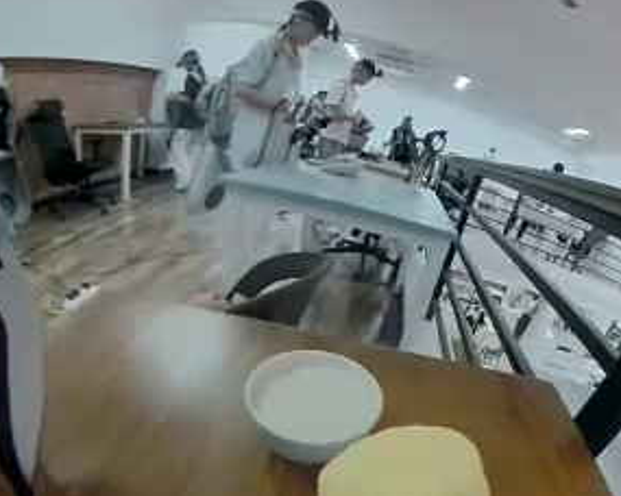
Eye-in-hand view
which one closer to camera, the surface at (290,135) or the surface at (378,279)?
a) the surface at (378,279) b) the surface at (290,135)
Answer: b
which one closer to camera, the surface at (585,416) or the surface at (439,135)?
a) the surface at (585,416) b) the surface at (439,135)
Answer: a
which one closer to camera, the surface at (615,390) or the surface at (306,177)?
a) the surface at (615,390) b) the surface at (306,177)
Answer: a
